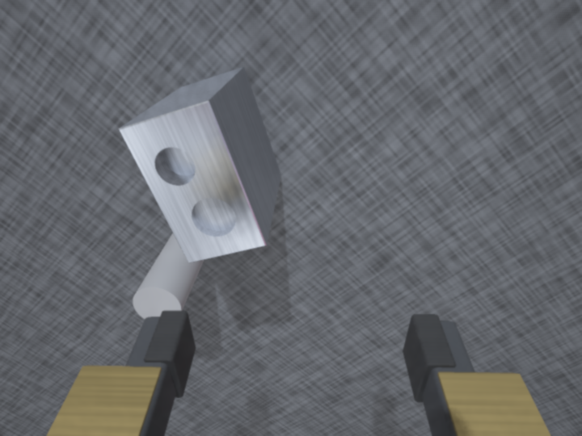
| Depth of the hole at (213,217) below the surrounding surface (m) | 0.005 metres |
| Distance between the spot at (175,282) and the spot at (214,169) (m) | 0.083 metres |
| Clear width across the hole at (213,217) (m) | 0.018 metres |
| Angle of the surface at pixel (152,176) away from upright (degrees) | 90° |
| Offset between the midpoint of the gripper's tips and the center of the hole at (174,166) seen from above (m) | 0.065 metres |
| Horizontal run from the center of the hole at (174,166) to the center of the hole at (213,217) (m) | 0.026 metres |
